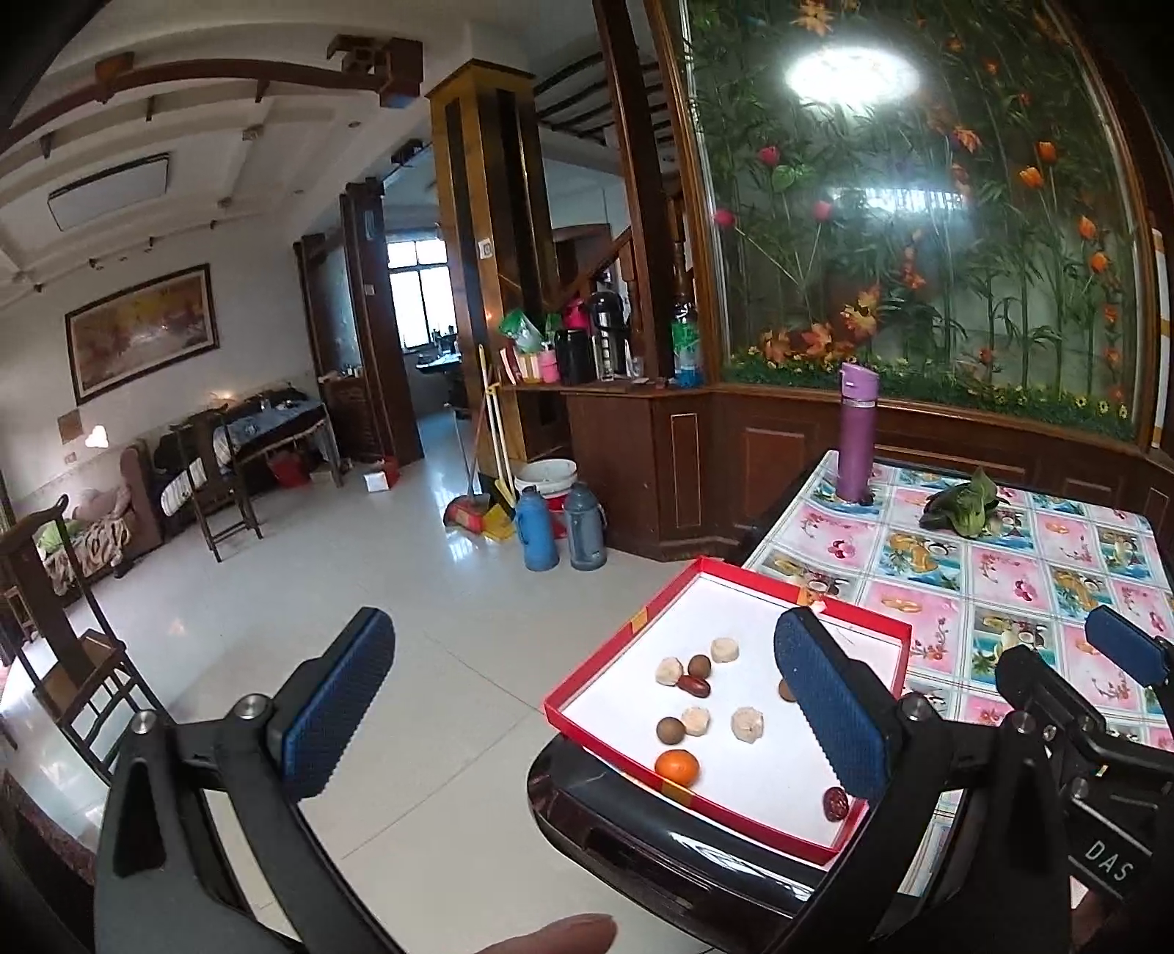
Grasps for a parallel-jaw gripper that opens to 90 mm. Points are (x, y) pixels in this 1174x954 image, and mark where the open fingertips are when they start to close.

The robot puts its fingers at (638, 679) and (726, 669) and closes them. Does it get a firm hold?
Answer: Yes

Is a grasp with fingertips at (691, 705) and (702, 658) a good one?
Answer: Yes

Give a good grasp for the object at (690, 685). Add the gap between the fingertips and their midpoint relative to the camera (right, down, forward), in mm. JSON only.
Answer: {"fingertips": [[644, 676], [724, 682]], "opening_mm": 73, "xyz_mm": [91, 175, 368]}

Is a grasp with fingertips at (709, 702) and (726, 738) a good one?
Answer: No

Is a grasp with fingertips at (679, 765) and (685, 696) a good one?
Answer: No

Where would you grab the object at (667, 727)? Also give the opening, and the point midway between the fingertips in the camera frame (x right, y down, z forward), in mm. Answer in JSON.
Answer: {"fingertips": [[674, 710], [692, 749]], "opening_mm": 44, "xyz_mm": [81, 198, 320]}

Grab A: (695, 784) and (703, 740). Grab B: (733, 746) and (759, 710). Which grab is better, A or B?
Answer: B

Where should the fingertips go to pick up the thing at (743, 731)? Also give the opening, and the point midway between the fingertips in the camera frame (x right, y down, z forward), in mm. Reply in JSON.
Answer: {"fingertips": [[723, 751], [762, 704]], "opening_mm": 60, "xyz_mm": [131, 197, 311]}

